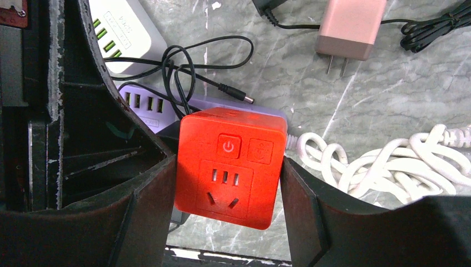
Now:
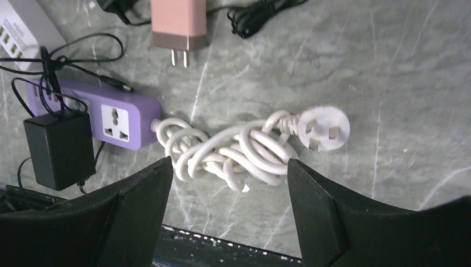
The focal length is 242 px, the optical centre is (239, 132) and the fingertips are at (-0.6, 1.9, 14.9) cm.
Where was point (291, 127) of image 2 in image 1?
[463, 139]
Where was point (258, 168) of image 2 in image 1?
[450, 182]
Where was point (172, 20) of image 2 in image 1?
[351, 26]
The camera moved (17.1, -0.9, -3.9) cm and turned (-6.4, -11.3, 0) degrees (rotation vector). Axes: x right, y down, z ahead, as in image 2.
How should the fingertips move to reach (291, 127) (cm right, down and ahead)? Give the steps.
In image 1: (463, 139)
Lens distortion: small
Without the rotation = (463, 139) rotated by (6.4, 11.3, 0) degrees = (574, 110)
Parallax in x = 574 - 291 = 283 px
Pixels from centre = 574 - 239 = 335 px
Depth = (focal length * move right - pixels from centre * move ahead) / parallax = (242 * 17.1 - 335 * (-3.9)) / 283 = (4138.2 - (-1306.5)) / 283 = 5444.7 / 283 = 19.2 cm
Right of the camera = (x - centre x) * depth / focal length = (291 - 239) * 19.2 / 242 = 4.1 cm
Down from the camera = (y - centre y) * depth / focal length = (127 - 132) * 19.2 / 242 = -0.4 cm
Offset = (right, down, depth) - fingertips = (4.1, -0.4, 19.2) - (-0.6, 1.9, 14.9) = (4.7, -2.3, 4.3) cm
Is that point where the fingertips would close? no
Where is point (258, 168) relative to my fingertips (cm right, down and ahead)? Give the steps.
In image 1: (450, 182)
Lens distortion: small
Without the rotation = (450, 182) rotated by (6.4, 11.3, 0) degrees = (547, 162)
Parallax in x = 547 - 258 = 289 px
Pixels from centre = 547 - 239 = 308 px
Depth = (focal length * move right - pixels from centre * move ahead) / parallax = (242 * 17.1 - 308 * (-3.9)) / 289 = (4138.2 - (-1201.2)) / 289 = 5339.4 / 289 = 18.5 cm
Right of the camera = (x - centre x) * depth / focal length = (258 - 239) * 18.5 / 242 = 1.5 cm
Down from the camera = (y - centre y) * depth / focal length = (168 - 132) * 18.5 / 242 = 2.8 cm
Offset = (right, down, depth) - fingertips = (1.5, 2.8, 18.5) - (-0.6, 1.9, 14.9) = (2.1, 0.9, 3.6) cm
Is that point where the fingertips would close? no
